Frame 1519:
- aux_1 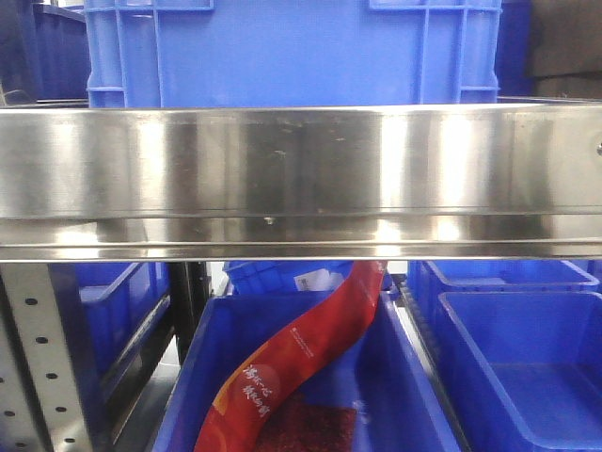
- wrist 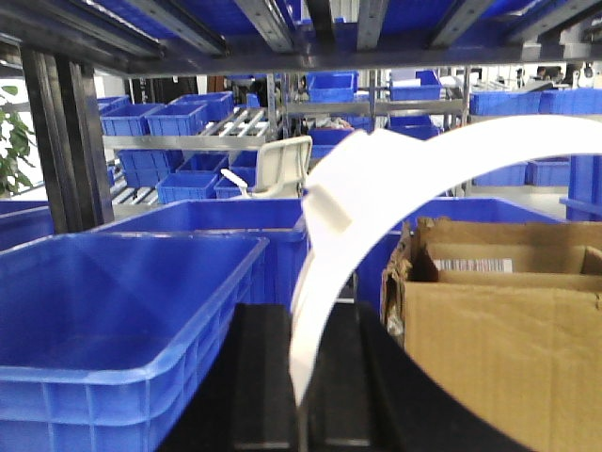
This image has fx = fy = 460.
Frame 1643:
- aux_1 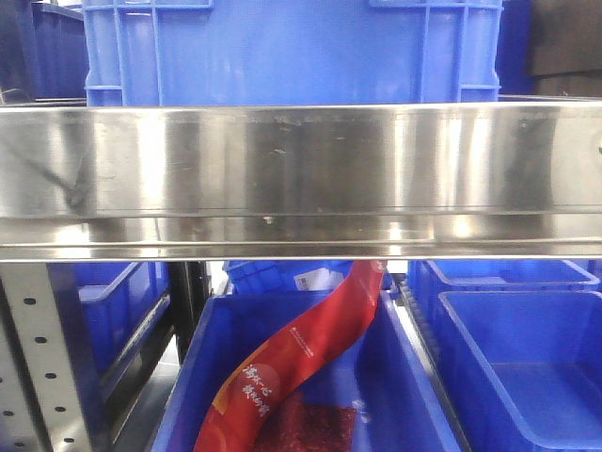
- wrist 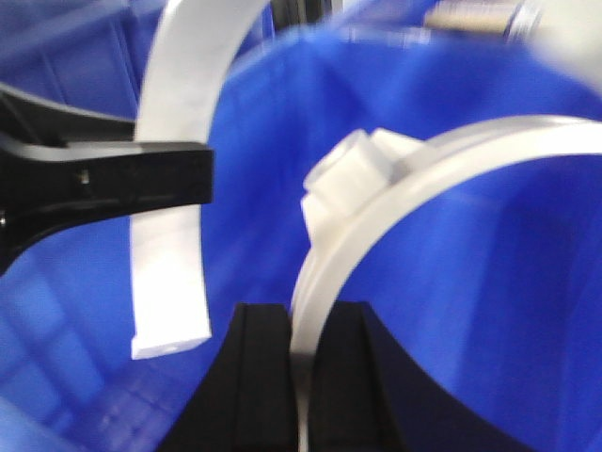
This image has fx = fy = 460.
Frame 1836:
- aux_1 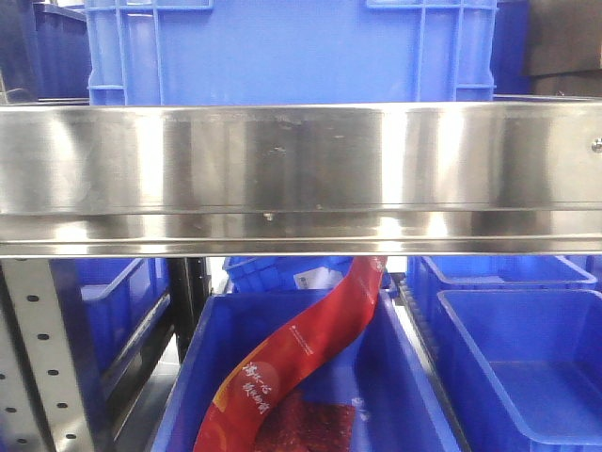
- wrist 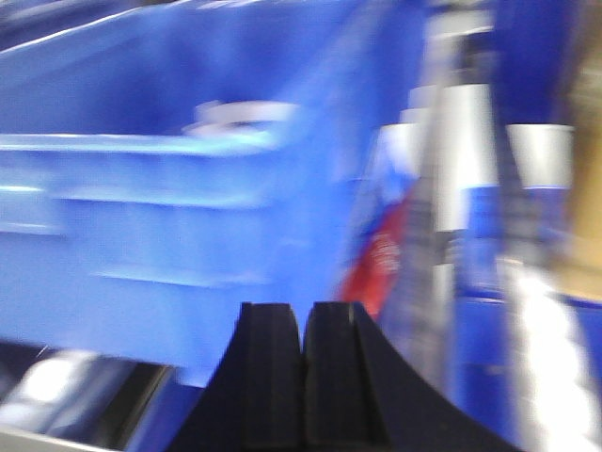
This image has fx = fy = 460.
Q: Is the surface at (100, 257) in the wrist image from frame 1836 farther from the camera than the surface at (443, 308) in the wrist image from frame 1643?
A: no
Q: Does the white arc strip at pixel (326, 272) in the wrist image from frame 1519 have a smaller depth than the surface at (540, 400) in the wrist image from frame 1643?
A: yes
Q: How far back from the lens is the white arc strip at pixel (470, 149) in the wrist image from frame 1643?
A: 0.096 m
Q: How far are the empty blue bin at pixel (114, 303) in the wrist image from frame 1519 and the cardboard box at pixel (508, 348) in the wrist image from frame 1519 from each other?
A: 0.558 m
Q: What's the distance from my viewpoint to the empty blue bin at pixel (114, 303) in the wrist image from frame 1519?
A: 0.697 m
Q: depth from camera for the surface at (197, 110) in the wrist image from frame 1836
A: 0.638 m
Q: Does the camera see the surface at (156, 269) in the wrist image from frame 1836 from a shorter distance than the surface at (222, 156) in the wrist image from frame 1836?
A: no
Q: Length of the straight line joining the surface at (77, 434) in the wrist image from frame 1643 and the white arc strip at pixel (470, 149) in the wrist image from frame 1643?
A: 0.306 m
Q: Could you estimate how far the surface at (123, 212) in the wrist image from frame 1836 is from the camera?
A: 0.229 m
